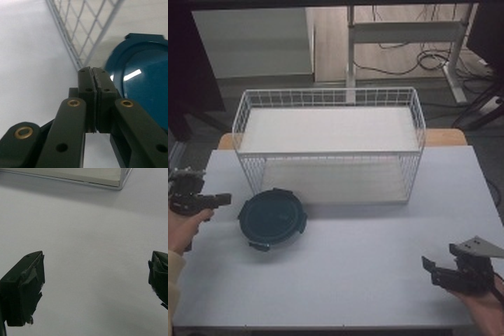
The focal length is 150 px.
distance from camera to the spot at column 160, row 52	18.0cm.
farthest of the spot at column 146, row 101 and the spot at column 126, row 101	The spot at column 146, row 101.
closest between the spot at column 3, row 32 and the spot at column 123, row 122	The spot at column 123, row 122.
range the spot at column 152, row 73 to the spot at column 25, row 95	14.9cm.
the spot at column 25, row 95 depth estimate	18.6cm.
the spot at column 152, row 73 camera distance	16.3cm.
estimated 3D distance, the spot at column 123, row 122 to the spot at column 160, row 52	14.5cm.
